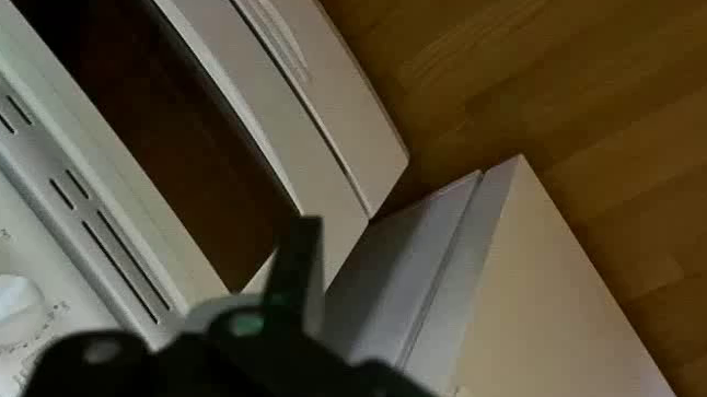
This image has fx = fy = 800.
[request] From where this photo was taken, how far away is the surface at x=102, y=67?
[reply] Maybe 0.858 metres.
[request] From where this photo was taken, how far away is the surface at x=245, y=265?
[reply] Maybe 0.876 metres.
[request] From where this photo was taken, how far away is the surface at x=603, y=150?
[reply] Maybe 1.313 metres.
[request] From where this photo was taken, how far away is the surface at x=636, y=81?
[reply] Maybe 1.250 metres.
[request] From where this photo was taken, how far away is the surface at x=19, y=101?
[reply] Maybe 0.662 metres.
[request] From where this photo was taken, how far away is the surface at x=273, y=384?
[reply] Maybe 0.102 metres.
